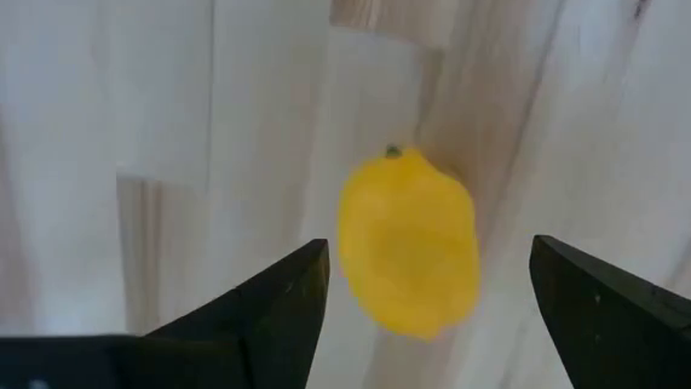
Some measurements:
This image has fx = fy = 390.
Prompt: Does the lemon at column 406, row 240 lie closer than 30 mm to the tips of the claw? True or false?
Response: true

